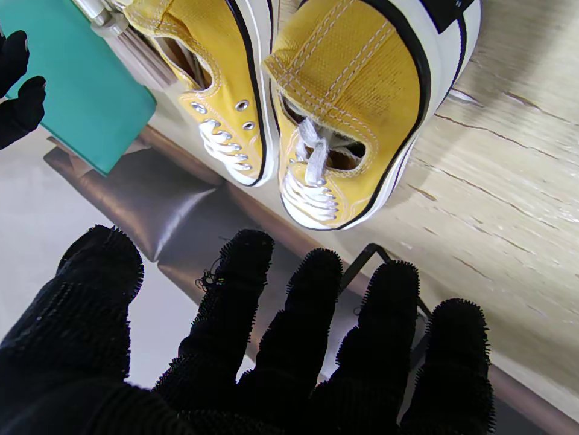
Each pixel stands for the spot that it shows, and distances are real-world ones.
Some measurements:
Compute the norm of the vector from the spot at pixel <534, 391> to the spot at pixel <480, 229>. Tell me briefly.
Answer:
That's roughly 31.4 cm.
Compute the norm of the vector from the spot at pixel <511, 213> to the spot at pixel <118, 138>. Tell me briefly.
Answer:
That's roughly 50.0 cm.
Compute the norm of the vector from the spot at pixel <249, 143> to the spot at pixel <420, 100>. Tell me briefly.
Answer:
That's roughly 16.0 cm.
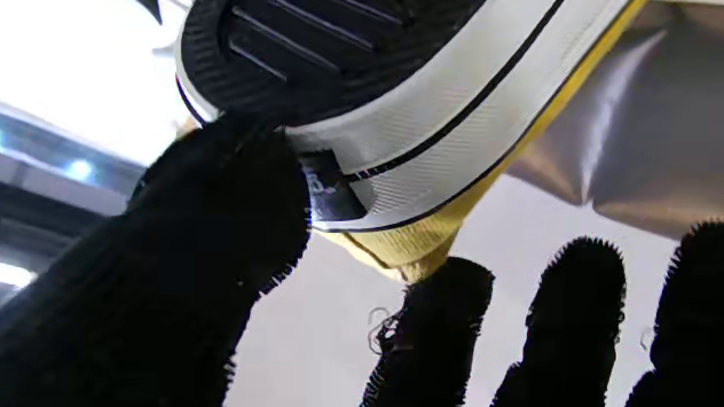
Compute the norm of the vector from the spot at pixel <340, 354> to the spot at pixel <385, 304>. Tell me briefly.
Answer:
That's roughly 8.0 cm.
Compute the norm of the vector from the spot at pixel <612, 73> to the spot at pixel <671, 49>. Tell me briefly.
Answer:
That's roughly 6.2 cm.
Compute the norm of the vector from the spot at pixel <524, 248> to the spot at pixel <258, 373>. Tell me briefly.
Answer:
That's roughly 37.9 cm.
